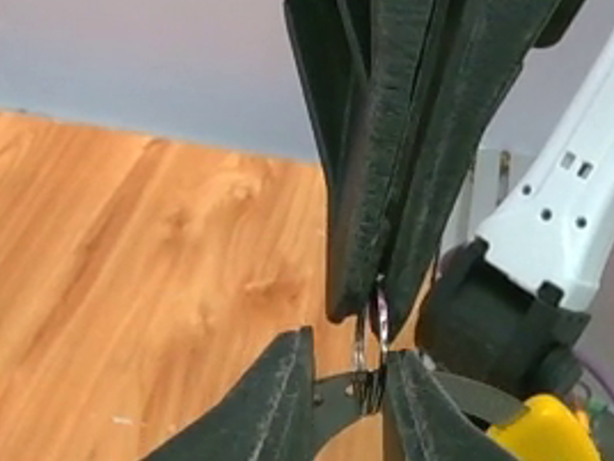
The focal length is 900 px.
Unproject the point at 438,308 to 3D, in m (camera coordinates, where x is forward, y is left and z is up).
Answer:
(0.484, -0.072, -0.042)

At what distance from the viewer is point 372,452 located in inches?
22.13

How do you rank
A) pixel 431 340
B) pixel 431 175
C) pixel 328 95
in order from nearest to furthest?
pixel 431 175
pixel 328 95
pixel 431 340

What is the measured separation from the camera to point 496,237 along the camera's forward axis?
0.48m

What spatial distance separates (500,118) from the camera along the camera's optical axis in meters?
0.79

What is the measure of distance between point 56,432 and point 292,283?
0.20 m

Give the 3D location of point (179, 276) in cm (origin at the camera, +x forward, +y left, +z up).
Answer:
(67.0, 9.4, -3.4)

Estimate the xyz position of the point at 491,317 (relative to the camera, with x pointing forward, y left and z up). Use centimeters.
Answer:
(46.7, -9.7, -4.6)

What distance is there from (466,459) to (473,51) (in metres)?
0.07

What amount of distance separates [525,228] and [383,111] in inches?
13.63

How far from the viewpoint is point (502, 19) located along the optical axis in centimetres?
13.6

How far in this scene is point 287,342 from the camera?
0.14 m

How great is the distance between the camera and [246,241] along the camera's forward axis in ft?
2.30

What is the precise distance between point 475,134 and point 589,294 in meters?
0.35

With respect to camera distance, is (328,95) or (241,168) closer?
(328,95)

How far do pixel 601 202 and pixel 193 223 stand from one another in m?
0.36

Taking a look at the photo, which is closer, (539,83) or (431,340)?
(431,340)

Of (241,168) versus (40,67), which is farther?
(40,67)

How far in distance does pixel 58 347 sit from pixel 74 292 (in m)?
0.05

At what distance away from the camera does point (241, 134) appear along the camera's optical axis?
85.0 centimetres

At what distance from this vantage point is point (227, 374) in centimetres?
60.4

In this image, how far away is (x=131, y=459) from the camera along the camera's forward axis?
0.55 metres

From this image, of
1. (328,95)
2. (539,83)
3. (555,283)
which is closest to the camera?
(328,95)
